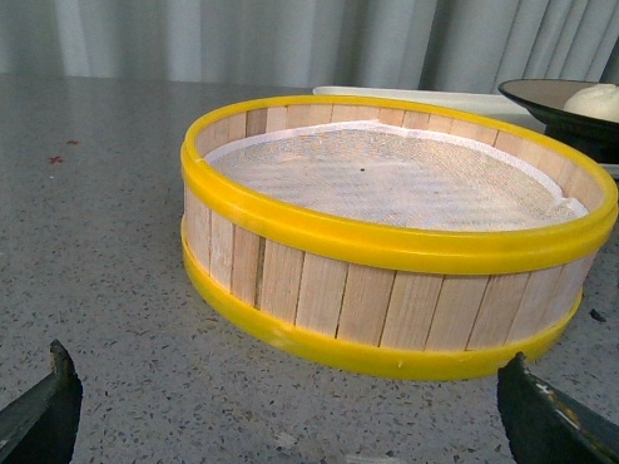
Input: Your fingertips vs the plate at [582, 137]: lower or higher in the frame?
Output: lower
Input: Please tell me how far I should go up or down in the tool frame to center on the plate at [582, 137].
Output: 0.032 m down
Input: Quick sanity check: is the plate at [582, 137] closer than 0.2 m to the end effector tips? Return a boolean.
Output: false
